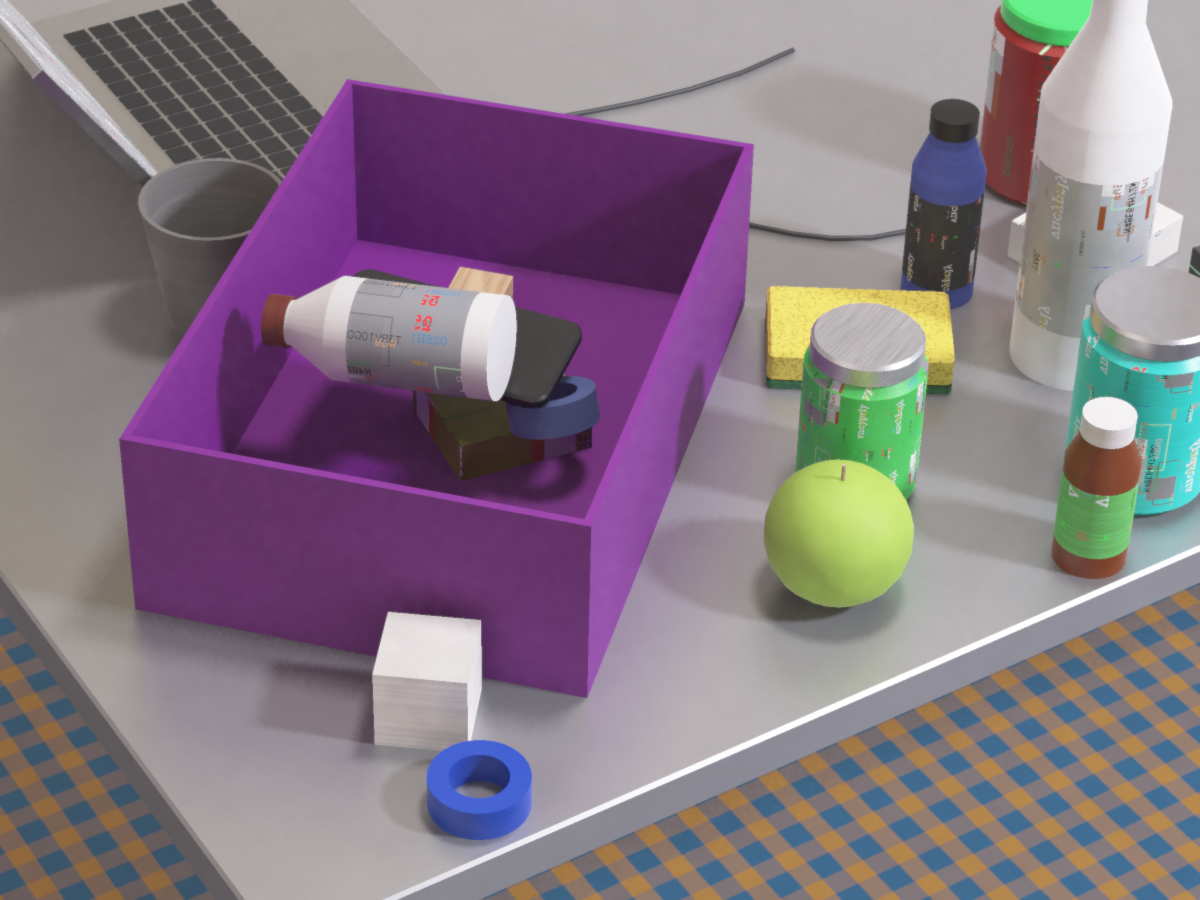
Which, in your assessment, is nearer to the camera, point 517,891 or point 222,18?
point 222,18

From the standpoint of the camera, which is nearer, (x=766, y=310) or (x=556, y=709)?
(x=556, y=709)

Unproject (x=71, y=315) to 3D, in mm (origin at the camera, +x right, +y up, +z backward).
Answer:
(-330, 84, -1970)

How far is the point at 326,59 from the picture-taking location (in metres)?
2.19

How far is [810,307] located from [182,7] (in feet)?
1.86

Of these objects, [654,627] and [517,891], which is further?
[517,891]

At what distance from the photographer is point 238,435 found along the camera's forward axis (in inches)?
73.42

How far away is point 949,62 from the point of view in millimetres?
2230

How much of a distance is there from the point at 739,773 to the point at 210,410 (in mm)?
375

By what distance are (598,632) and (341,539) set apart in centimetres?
14.7

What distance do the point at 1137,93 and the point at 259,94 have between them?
641 mm

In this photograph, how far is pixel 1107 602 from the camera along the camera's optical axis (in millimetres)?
1791

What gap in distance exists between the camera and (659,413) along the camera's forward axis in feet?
5.79

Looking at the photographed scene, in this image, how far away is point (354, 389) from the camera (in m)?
1.91

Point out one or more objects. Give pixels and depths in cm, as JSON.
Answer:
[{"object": "cube", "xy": [426, 681], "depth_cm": 164.0}]

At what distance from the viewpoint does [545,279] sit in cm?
200.6

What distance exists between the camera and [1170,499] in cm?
182.5

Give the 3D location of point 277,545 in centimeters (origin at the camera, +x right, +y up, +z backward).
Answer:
(-17.3, -5.1, -169.6)
